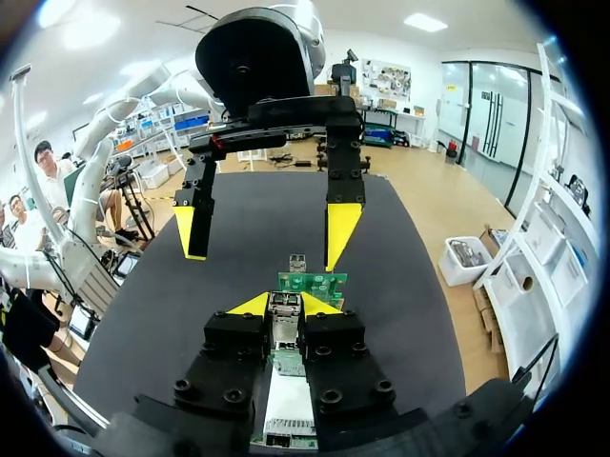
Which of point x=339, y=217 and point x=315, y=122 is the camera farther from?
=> point x=315, y=122
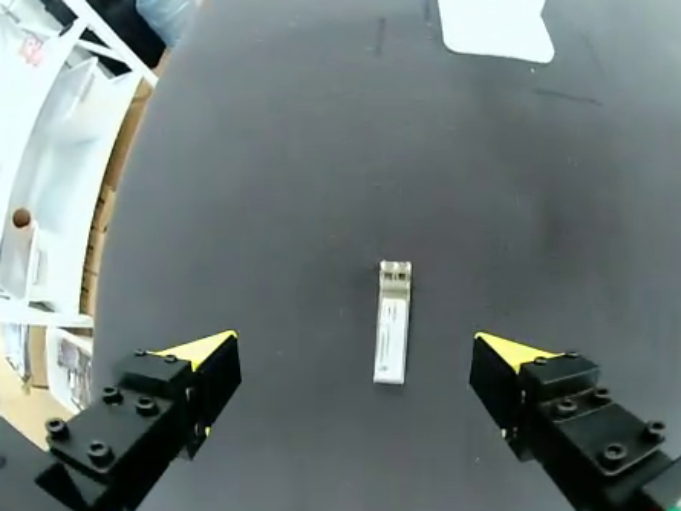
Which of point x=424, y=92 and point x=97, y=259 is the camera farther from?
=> point x=97, y=259
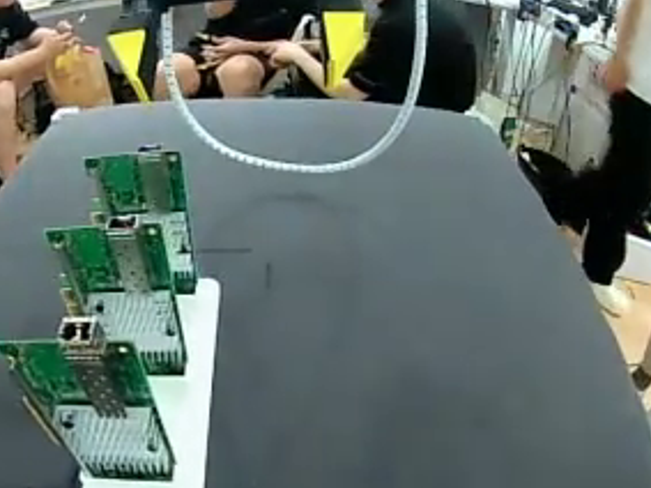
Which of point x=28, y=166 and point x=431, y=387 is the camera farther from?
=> point x=28, y=166
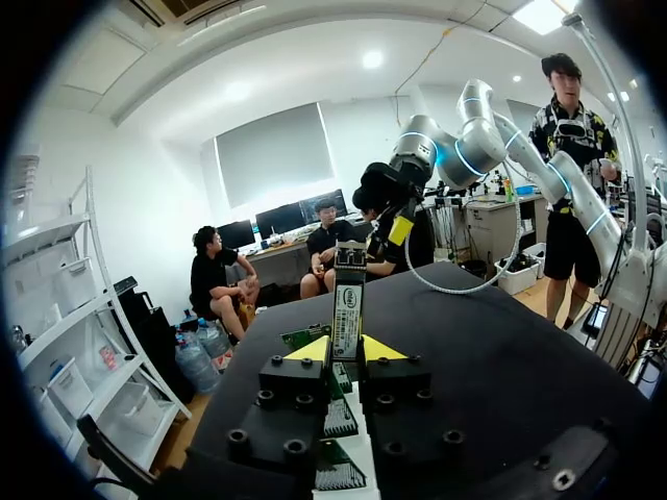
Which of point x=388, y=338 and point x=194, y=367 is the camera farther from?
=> point x=194, y=367
